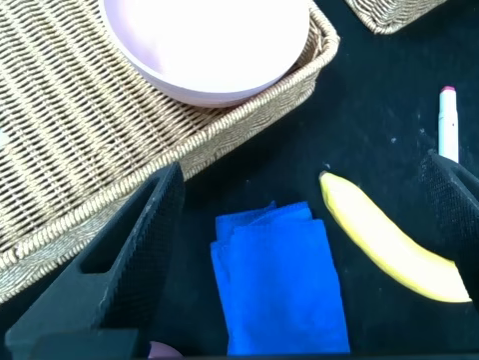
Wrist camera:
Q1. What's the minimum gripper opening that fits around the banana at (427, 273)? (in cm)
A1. 3.5 cm

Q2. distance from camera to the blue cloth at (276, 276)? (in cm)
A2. Looks like 23.3 cm.

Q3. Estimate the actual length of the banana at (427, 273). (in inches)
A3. 5.9 in end to end.

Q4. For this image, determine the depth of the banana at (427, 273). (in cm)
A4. It's about 26.5 cm away.

